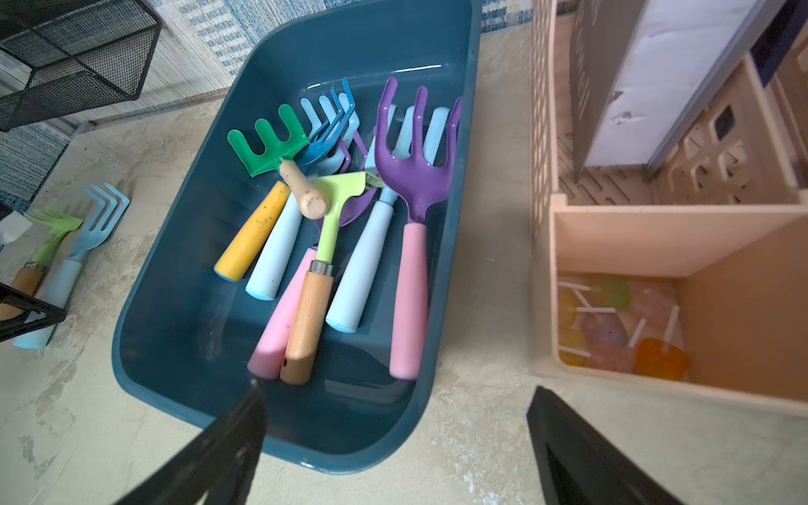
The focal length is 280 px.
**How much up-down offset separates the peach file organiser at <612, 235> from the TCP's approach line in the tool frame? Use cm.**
Up by 3 centimetres

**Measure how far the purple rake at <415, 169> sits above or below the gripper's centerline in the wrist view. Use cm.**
Up by 4 centimetres

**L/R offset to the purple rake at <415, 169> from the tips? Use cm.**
Right by 1 centimetre

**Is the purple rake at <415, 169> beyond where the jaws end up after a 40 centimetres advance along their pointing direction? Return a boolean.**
False

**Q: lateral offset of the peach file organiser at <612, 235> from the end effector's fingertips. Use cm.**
Right by 10 centimetres

